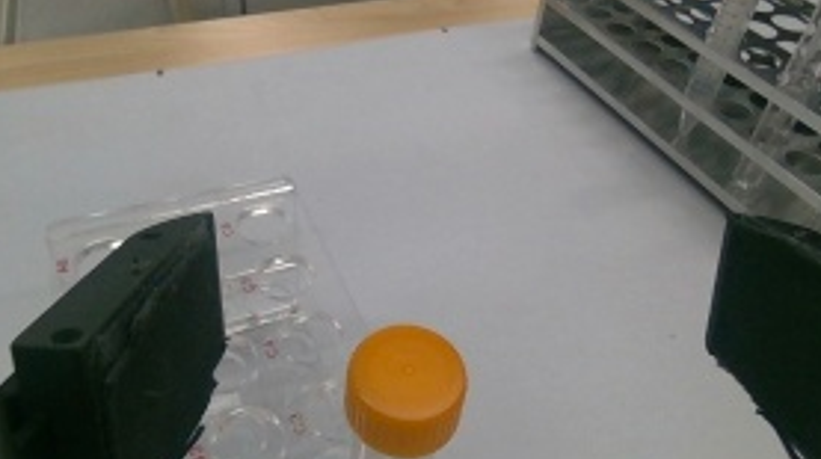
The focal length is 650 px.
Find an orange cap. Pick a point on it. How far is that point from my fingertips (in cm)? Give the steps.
Where the fingertips would meet: pixel (457, 251), depth ≈ 11.2 cm
Orange cap: pixel (407, 368), depth ≈ 11.1 cm
Forward = object depth − fingertip depth = 11.1 − 11.2 = -0.1 cm
Right of the fingertips ≈ -0.9 cm
Down from the fingertips ≈ 2.0 cm
Total distance = √(forward² + right² + down²) = √((-0.1)² + (-0.9)² + 2.0²) = 2.2 cm
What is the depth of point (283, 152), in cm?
34.9
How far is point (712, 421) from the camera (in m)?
0.25
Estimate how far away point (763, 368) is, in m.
0.09
